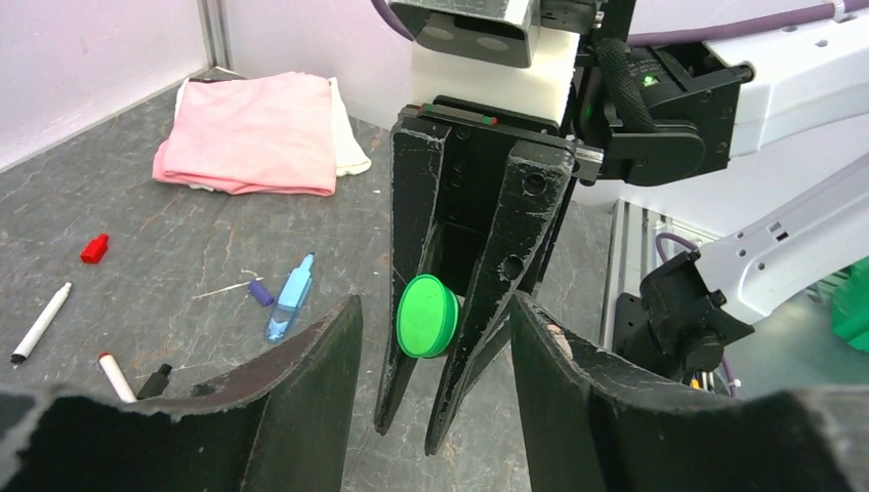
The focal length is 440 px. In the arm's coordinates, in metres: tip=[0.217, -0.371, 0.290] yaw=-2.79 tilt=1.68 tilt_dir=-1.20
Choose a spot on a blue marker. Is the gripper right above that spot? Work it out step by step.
Blue marker: at (294, 292)
Spot straight below the gripper: (435, 302)
Gap right in the image ≈ -0.106 m
Gap up in the image ≈ 0.200 m
Image right, in the arm's axes = (cos(yaw), sin(yaw)) = (cos(-2.79), sin(-2.79)) = (-0.939, -0.344)
Image up, in the arm's axes = (-sin(yaw), cos(yaw)) = (0.344, -0.939)
Move = gap right × image right + gap up × image up = -0.106 × (-0.939, -0.344) + 0.200 × (0.344, -0.939) = (0.168, -0.151) m
New position = tip + move = (0.217, -0.371) + (0.168, -0.151) = (0.385, -0.522) m
Distance to move = √(0.168² + (-0.151)²) = 0.226 m
Lined up (within 0.02 m)? 0.226 ≥ 0.02, so no
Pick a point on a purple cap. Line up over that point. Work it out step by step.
Purple cap: at (260, 294)
Spot straight below the gripper: (435, 302)
Gap right in the image ≈ -0.139 m
Gap up in the image ≈ 0.196 m
Image right, in the arm's axes = (cos(yaw), sin(yaw)) = (cos(-2.79), sin(-2.79)) = (-0.939, -0.344)
Image up, in the arm's axes = (-sin(yaw), cos(yaw)) = (0.344, -0.939)
Move = gap right × image right + gap up × image up = -0.139 × (-0.939, -0.344) + 0.196 × (0.344, -0.939) = (0.198, -0.136) m
New position = tip + move = (0.217, -0.371) + (0.198, -0.136) = (0.415, -0.507) m
Distance to move = √(0.198² + (-0.136)²) = 0.240 m
Already lined up (within 0.02 m)? 0.240 ≥ 0.02, so no
